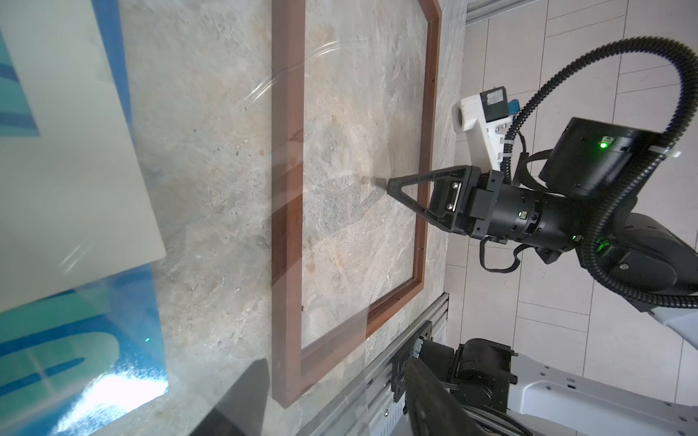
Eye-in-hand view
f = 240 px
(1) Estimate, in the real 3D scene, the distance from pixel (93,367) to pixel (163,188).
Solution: around 7.3 cm
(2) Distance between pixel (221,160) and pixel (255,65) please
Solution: around 6.0 cm
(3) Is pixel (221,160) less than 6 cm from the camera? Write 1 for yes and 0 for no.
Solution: 0
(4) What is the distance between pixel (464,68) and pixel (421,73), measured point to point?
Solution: around 42.5 cm
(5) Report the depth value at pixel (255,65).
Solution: around 14.6 cm
